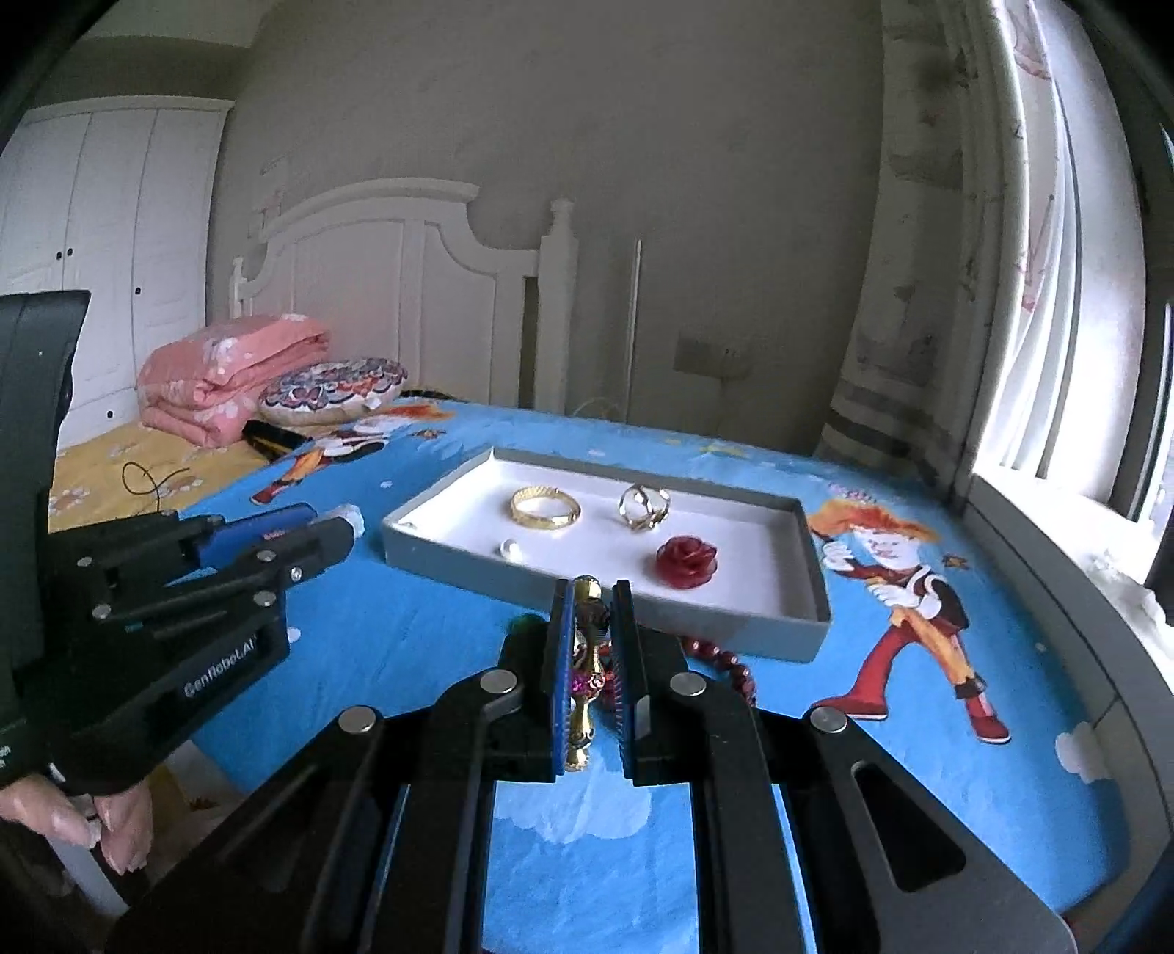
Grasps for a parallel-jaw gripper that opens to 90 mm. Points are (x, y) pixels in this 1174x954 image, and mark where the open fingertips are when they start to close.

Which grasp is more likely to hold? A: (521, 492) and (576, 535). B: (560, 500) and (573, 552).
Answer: A

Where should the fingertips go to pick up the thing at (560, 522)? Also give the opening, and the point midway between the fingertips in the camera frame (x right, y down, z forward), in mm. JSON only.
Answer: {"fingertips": [[498, 511], [592, 514]], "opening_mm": 80, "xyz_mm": [-38, 24, 382]}

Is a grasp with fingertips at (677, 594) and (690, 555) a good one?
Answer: Yes

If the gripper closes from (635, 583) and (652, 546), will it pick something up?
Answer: No

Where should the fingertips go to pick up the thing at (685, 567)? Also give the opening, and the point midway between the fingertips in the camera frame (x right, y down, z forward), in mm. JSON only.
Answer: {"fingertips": [[635, 577], [732, 571]], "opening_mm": 73, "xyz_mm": [67, 62, 307]}

